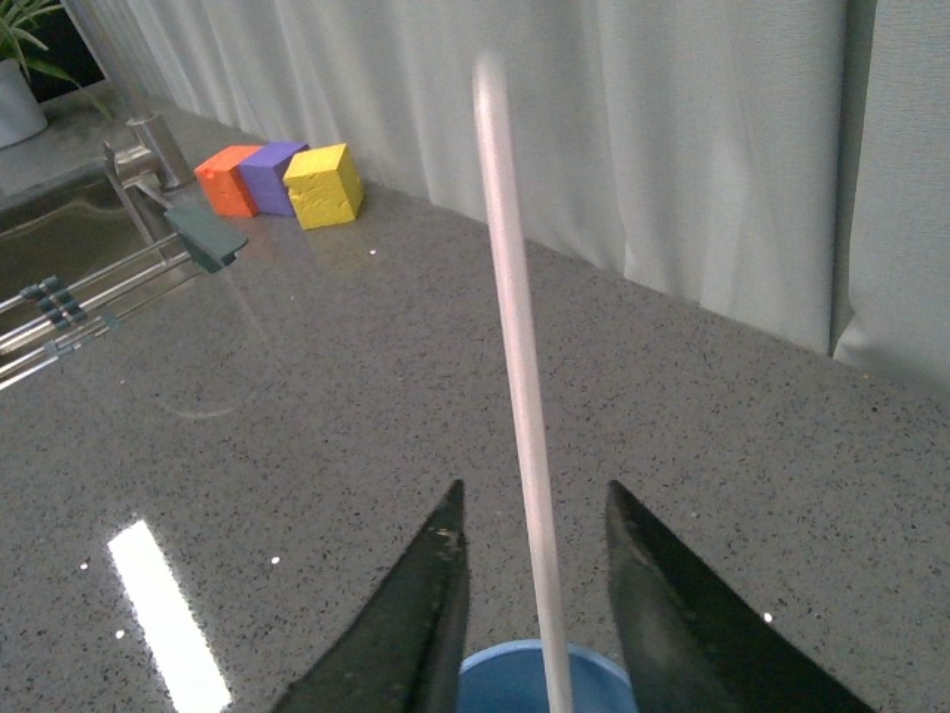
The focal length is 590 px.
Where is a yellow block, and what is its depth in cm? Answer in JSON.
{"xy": [321, 178], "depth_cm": 59.3}
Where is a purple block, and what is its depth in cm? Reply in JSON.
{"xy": [261, 170], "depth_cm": 62.3}
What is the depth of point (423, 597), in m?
0.070
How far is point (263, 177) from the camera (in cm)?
63.0
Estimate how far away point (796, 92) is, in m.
0.286
